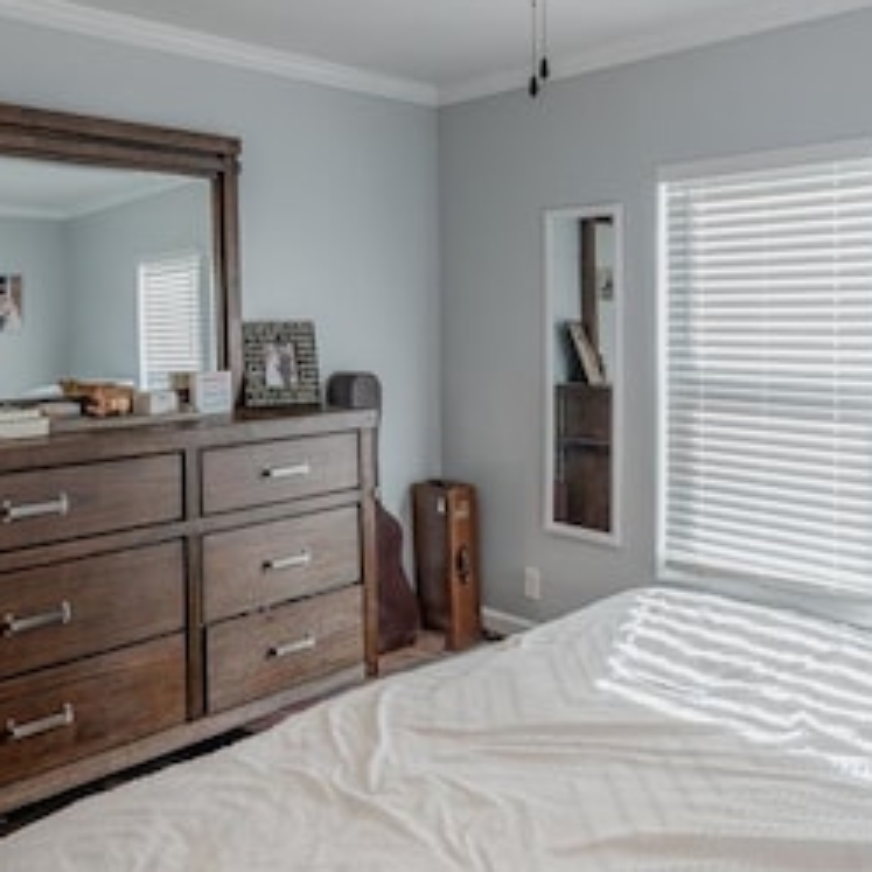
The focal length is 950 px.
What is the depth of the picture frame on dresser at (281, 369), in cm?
360.0
